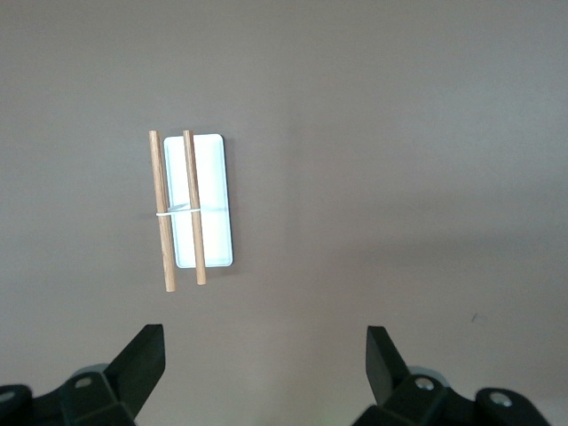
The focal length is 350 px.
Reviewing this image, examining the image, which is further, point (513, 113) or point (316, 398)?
point (316, 398)

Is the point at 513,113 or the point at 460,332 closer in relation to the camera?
the point at 513,113

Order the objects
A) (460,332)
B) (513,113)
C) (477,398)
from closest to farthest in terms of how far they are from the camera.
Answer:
(477,398), (513,113), (460,332)

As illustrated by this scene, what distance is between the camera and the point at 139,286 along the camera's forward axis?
659 mm

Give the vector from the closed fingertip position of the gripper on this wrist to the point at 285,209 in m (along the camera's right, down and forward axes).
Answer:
(0.008, -0.076, 0.464)

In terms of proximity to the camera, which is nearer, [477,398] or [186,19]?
[477,398]

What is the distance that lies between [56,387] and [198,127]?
0.598 m

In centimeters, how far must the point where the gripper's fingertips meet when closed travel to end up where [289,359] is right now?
54.5

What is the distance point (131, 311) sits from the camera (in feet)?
2.184

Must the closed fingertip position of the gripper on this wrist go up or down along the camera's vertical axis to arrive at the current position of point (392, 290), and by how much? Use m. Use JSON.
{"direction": "down", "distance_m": 0.075}

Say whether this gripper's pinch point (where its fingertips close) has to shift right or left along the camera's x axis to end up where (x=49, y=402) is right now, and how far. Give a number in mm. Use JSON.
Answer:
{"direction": "left", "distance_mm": 63}

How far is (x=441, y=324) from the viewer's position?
64.4 centimetres

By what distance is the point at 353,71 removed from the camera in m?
0.594

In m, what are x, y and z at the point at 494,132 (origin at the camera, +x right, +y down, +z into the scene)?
(0.364, -0.147, 0.597)

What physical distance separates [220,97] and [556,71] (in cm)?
57.7

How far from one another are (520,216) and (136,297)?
2.395 ft

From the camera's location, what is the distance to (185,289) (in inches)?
25.82

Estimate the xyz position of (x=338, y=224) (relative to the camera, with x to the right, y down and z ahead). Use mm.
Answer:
(94, 13, 628)

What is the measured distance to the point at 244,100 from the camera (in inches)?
23.91

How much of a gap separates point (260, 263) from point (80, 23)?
21.00 inches

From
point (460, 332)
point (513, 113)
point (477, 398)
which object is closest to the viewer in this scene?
point (477, 398)

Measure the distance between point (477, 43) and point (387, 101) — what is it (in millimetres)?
177

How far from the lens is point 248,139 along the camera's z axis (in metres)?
0.615

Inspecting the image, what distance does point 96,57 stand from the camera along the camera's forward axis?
60.9cm

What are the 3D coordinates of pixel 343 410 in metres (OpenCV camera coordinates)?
(0.111, 0.382, 0.674)

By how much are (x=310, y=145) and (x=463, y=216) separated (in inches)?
12.00

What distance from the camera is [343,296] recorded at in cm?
64.5
